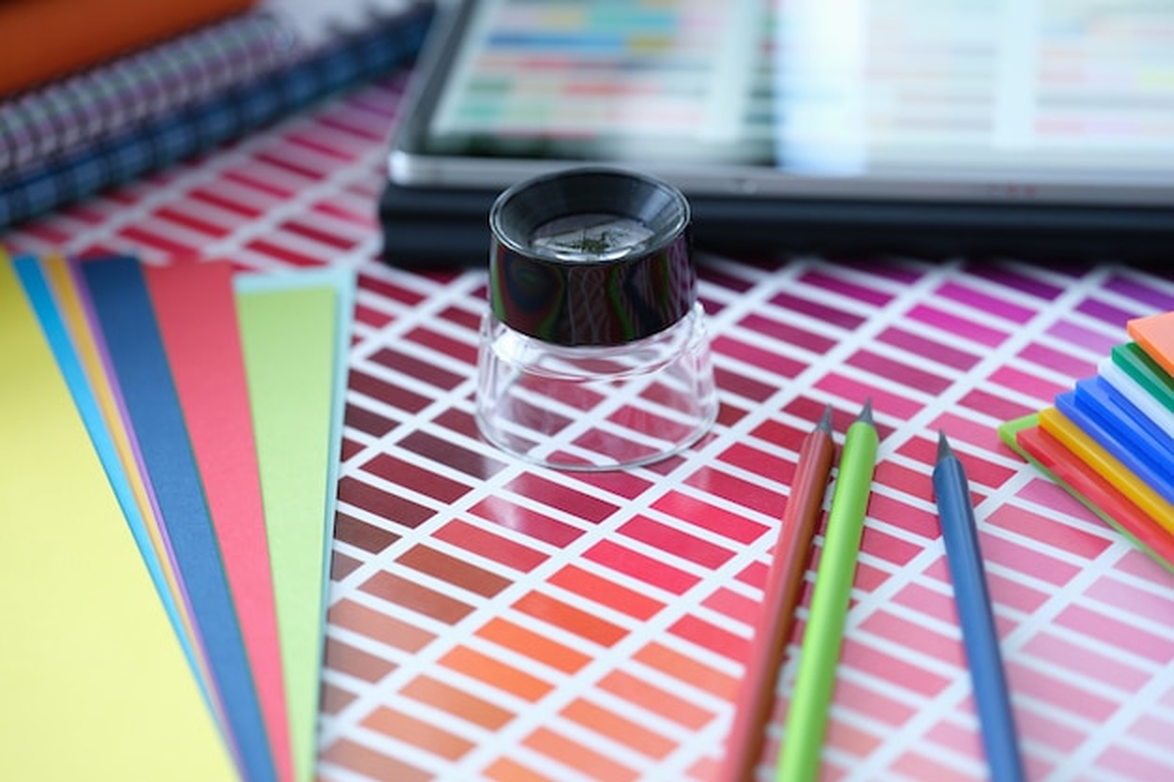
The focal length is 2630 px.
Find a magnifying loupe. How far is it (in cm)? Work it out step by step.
Pixel: (593, 325)
Opposite edges: (589, 171), (597, 467)
Size in the image = √((597 − 589)² + (467 − 171)²) = 296 px
Real size ≈ 5.4 cm
Depth = focal length × real size / size in the image = 2630 × 5.4 / 296 = 48.0 cm
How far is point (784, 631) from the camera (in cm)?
43.4
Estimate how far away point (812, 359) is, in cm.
50.7
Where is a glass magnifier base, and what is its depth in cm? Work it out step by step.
Pixel: (595, 396)
Opposite edges: (477, 400), (715, 392)
Size in the image = √((715 − 477)² + (400 − 392)²) = 238 px
Real size ≈ 4.4 cm
Depth = focal length × real size / size in the image = 2630 × 4.4 / 238 = 48.6 cm
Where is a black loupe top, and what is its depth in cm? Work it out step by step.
Pixel: (591, 257)
Opposite edges: (490, 257), (691, 255)
Size in the image = √((691 − 490)² + (257 − 255)²) = 201 px
Real size ≈ 3.5 cm
Depth = focal length × real size / size in the image = 2630 × 3.5 / 201 = 45.8 cm
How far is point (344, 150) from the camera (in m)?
0.59
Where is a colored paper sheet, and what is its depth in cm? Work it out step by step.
Pixel: (104, 437)
Opposite edges: (29, 257), (212, 704)
Size in the image = √((212 − 29)² + (704 − 257)²) = 483 px
Real size ≈ 9.2 cm
Depth = focal length × real size / size in the image = 2630 × 9.2 / 483 = 50.1 cm
